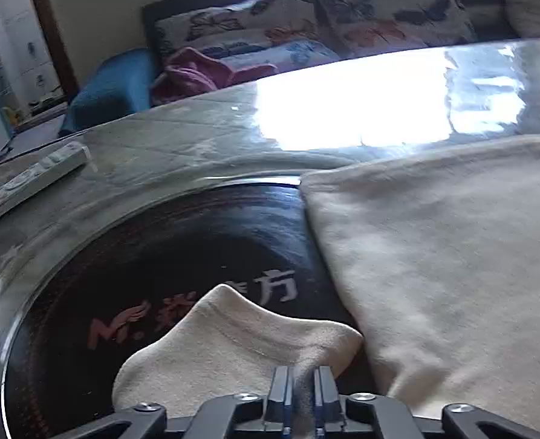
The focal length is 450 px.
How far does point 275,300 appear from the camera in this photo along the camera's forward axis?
0.706 ft

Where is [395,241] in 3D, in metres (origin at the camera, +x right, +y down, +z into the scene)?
(0.064, 0.011, 0.221)

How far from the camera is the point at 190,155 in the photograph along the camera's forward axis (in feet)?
1.202

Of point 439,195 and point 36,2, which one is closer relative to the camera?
point 439,195

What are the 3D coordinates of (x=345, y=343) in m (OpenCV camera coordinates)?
(0.030, 0.049, 0.172)

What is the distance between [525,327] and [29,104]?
14.586 ft

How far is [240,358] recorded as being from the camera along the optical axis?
0.559 ft

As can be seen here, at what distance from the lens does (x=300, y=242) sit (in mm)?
247

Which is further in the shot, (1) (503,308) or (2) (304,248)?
(2) (304,248)

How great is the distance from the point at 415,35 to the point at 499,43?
4.176ft

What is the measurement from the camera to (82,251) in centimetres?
28.8

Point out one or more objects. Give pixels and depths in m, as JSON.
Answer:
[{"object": "dark round inset", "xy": [154, 279], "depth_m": 0.248}, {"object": "cream garment", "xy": [529, 267], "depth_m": 0.184}]

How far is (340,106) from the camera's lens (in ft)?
1.270

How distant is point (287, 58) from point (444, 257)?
4.644 feet

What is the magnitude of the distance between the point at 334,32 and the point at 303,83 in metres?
1.347

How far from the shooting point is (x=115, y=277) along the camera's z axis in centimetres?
25.8

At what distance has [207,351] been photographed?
17.6cm

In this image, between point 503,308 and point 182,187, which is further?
point 182,187
